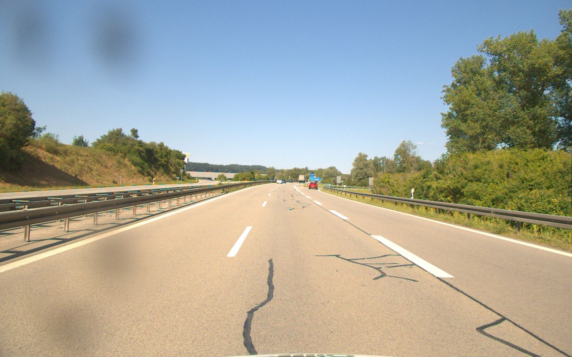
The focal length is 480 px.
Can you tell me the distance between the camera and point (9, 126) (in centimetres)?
4505

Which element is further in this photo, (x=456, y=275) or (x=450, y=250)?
(x=450, y=250)

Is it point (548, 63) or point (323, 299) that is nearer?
point (323, 299)

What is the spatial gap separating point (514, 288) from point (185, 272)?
5.07m

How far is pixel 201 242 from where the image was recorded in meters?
11.5

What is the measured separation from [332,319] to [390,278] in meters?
2.66

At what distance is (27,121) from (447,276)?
49196 millimetres

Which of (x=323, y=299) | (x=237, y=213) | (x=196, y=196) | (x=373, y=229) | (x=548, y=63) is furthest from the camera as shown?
(x=548, y=63)

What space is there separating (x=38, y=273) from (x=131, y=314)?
317 centimetres

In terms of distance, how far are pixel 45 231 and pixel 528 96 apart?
8188 centimetres

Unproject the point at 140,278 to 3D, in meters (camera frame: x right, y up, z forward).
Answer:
(-2.29, -1.50, 7.36)

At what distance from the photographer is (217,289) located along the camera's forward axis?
662 cm

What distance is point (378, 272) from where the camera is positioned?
7.97 m

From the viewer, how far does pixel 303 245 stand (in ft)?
36.9

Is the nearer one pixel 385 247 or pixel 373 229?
pixel 385 247

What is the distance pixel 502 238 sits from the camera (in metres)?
13.8

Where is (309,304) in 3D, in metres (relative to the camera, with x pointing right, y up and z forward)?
(0.23, -1.52, 5.97)

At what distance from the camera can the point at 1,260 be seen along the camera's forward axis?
8.70 metres

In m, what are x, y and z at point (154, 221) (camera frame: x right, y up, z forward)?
(-4.74, -1.52, 16.75)

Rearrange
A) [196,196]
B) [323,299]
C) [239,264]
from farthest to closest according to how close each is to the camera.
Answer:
[196,196], [239,264], [323,299]

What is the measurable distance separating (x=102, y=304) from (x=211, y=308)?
4.37 feet

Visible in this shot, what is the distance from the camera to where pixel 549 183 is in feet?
117

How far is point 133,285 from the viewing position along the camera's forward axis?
269 inches
